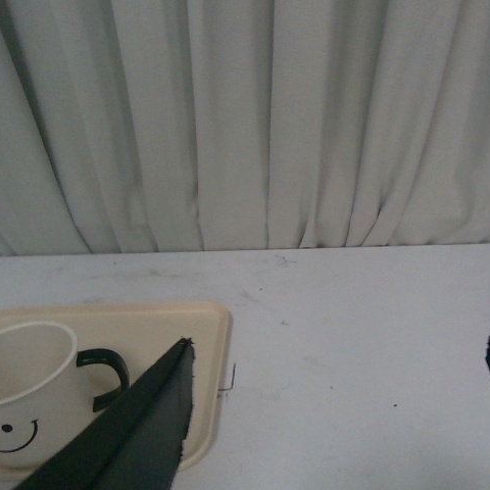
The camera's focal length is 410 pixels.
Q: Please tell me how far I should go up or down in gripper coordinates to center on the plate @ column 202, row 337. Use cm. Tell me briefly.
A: It's 26.0 cm down.
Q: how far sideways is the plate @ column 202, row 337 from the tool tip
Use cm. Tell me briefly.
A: It's 11.3 cm left.
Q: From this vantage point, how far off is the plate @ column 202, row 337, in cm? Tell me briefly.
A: Maybe 47.9 cm.
